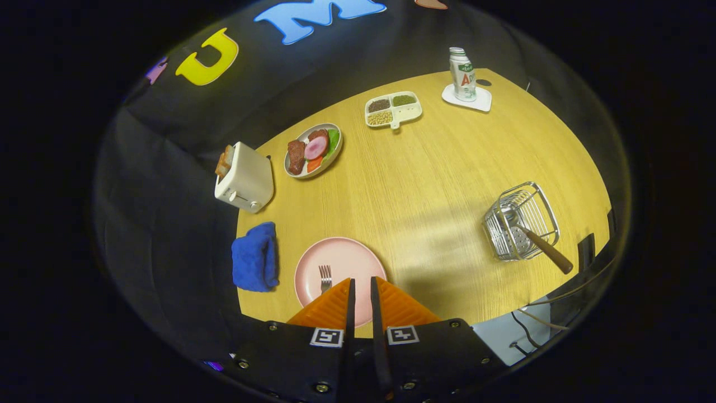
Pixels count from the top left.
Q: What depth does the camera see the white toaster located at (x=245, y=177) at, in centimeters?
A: Approximately 38.6 cm
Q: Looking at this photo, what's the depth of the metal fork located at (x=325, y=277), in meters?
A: Approximately 0.336 m
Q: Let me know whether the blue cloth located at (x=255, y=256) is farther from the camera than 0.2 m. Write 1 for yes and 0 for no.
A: 1
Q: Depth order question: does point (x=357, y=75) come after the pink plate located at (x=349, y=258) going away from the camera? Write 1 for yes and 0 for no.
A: 1
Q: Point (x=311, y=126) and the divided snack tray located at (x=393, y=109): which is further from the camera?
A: Point (x=311, y=126)
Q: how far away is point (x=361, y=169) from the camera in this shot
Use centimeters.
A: Approximately 41.3 cm
